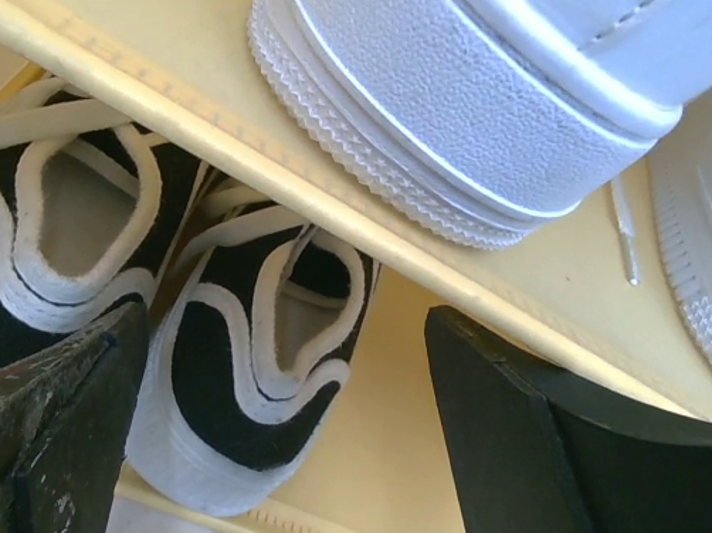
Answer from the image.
<question>how far to the black-and-white shoe located at x=247, y=373 from the fingertips
Use cm. Leave out the unit.</question>
<answer>2.8</answer>
